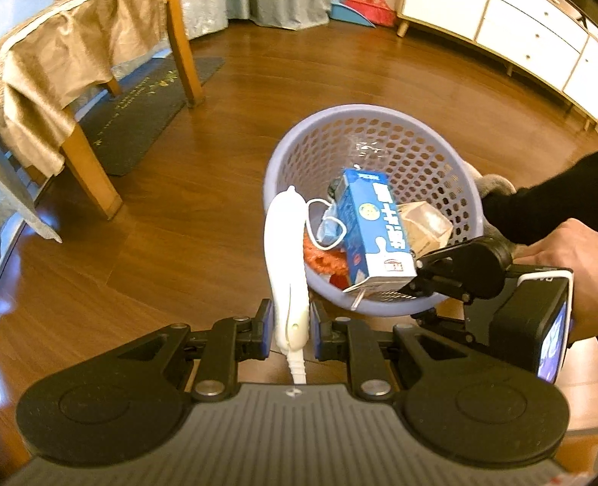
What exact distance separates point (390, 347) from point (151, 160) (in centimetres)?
62.6

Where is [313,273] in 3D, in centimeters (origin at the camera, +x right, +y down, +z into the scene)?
(1.2, 2.6, 24.0)

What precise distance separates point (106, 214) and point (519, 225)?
0.736 m

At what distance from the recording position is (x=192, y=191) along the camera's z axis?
517mm

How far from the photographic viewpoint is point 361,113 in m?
0.308

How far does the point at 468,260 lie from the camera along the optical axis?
18.2 cm

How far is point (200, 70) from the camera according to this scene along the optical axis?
2.436 ft

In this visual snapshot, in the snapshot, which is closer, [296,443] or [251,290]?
[296,443]

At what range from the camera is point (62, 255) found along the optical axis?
43.1 centimetres

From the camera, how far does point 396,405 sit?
56 mm

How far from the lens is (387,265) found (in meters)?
0.223

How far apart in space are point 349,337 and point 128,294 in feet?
1.458

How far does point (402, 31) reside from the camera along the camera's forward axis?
989 mm

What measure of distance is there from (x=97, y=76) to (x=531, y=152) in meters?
1.172

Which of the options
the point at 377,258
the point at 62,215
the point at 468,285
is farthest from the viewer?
the point at 62,215

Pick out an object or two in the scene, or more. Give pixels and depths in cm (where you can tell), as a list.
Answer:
- white cabinet (529,45)
- lavender perforated basket (376,113): 30.6 cm
- blue milk carton (372,228): 24.7 cm
- dark mat (145,109): 64.0 cm
- blue face mask (331,228)
- wooden table (87,163): 36.2 cm

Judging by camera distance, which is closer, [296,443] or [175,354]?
[296,443]

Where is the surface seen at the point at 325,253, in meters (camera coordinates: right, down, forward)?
(0.025, 0.010, 0.266)
